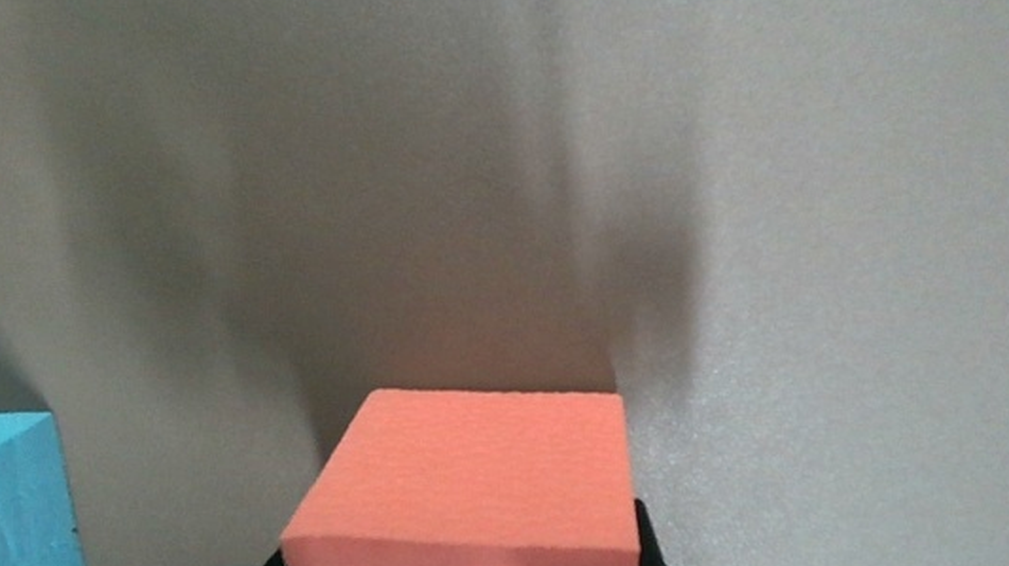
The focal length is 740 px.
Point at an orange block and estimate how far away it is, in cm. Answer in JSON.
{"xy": [459, 546], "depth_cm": 11.9}
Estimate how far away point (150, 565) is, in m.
0.190
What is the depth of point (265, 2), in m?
0.156
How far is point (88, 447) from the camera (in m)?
0.183
